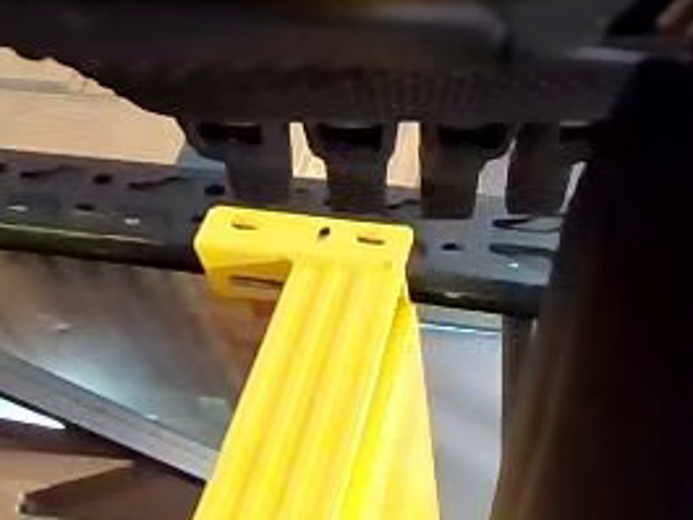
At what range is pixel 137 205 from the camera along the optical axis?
36.0cm

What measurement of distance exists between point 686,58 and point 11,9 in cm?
4.7

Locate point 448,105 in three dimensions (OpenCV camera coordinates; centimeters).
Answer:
(0.9, -1.3, 7.0)

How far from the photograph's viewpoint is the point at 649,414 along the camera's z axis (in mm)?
52

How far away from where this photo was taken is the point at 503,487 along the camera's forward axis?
0.073 m

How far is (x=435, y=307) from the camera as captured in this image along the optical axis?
320 millimetres

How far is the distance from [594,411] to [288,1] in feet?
0.119

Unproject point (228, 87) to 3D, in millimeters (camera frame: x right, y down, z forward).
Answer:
(-10, -15, 72)

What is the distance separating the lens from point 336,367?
11.06 inches

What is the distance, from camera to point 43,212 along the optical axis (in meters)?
0.367

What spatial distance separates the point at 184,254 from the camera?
34.2 cm

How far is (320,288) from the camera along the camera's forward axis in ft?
1.009

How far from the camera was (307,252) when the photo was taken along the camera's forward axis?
32.2 centimetres

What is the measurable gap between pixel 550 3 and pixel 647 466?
3.2cm

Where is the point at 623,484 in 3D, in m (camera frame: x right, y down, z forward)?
(0.020, 0.016, 0.054)

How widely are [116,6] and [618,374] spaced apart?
1.71 inches
